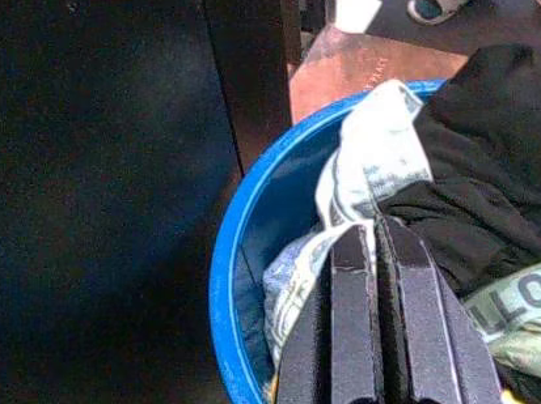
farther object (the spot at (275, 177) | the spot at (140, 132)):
the spot at (275, 177)
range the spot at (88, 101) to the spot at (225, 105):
0.13 meters
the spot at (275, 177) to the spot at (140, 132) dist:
0.11 meters
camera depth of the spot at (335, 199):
0.33 meters
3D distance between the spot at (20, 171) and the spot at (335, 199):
0.19 meters
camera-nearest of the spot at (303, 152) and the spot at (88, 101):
the spot at (88, 101)
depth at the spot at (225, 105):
0.35 meters
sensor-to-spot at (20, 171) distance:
0.20 meters
